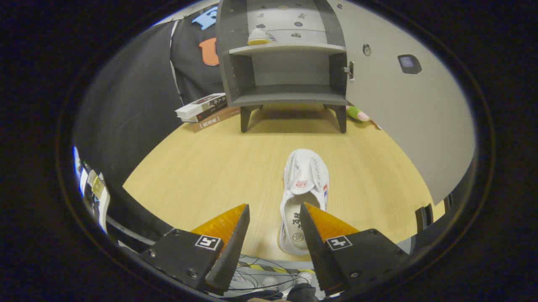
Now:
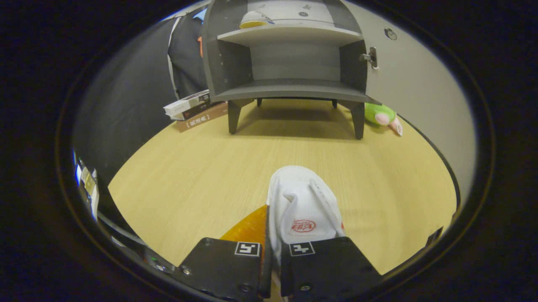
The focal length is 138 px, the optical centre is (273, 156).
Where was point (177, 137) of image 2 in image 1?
[193, 137]
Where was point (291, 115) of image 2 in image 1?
[289, 116]
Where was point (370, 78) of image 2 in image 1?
[348, 87]
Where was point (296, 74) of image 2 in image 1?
[292, 81]
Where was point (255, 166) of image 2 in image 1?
[267, 155]
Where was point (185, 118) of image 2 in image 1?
[199, 120]
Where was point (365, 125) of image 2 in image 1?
[349, 122]
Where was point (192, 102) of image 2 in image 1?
[204, 106]
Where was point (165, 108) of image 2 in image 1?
[178, 111]
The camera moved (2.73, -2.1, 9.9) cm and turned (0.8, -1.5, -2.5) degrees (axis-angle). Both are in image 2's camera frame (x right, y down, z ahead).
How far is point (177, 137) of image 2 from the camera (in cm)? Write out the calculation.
Same point in image 1: (193, 137)
Lens distortion: too large to triangulate
Depth ≈ 39.9 cm
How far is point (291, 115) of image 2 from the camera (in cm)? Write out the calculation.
Same point in image 1: (289, 116)
Lens distortion: too large to triangulate
Depth ≈ 44.1 cm
